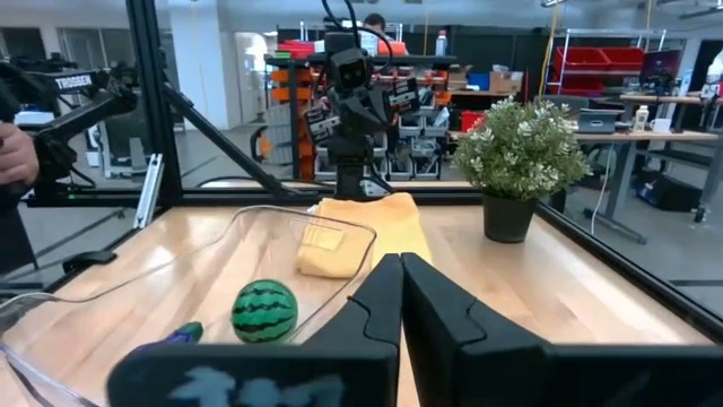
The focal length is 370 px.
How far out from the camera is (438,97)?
2142 mm

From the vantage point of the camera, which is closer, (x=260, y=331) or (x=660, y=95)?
(x=260, y=331)

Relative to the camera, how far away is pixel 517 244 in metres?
0.57

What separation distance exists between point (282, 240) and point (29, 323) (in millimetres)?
308

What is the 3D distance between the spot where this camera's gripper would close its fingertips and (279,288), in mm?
253

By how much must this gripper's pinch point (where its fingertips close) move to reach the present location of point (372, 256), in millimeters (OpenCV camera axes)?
(2, 52, 402)

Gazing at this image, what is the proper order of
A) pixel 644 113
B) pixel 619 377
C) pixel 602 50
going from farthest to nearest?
1. pixel 602 50
2. pixel 644 113
3. pixel 619 377

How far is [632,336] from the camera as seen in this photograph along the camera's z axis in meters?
0.37

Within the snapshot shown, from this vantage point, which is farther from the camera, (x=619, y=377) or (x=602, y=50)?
(x=602, y=50)

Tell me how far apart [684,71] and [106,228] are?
197.34 inches

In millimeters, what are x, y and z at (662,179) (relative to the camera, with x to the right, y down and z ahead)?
(2639, -228, 3195)

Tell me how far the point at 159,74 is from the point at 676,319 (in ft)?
2.71

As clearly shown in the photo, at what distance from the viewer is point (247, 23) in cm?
436.4

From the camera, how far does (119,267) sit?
49.3 centimetres

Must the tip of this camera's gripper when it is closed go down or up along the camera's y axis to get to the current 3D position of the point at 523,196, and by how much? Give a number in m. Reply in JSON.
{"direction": "up", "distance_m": 0.031}

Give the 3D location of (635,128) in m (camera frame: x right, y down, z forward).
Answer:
(1.809, -0.510, 2.409)

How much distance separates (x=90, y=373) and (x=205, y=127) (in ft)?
1.54

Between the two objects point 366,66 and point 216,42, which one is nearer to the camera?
point 366,66

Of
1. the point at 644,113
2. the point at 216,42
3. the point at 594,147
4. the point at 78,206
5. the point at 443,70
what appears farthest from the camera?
the point at 216,42

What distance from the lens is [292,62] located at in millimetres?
2284

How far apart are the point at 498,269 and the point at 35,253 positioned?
2800mm

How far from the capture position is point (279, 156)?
8.811 ft

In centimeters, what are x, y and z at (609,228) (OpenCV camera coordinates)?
(184.1, 17.8, 271.5)

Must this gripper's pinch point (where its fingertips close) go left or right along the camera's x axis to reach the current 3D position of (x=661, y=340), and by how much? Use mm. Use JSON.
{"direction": "right", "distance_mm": 286}

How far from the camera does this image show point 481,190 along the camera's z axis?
0.57 meters

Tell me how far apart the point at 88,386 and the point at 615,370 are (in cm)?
39.3

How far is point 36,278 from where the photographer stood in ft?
6.49
